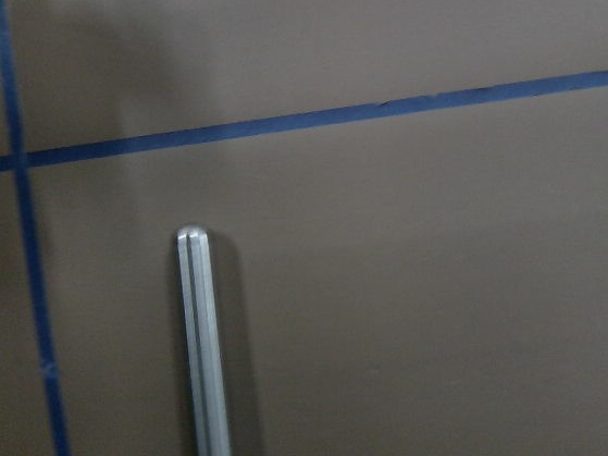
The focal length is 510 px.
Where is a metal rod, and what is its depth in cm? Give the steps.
Pixel: (202, 336)
Edge pixels: (186, 343), (219, 340)
Apparent size = √((219 - 186)² + (343 - 340)²) = 33 px
Physical size ≈ 1.9 cm
Distance = focal length × physical size / apparent size = 510 × 1.9 / 33 = 29.4 cm
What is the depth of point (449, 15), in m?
0.31
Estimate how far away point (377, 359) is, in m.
0.31
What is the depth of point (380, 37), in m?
0.31
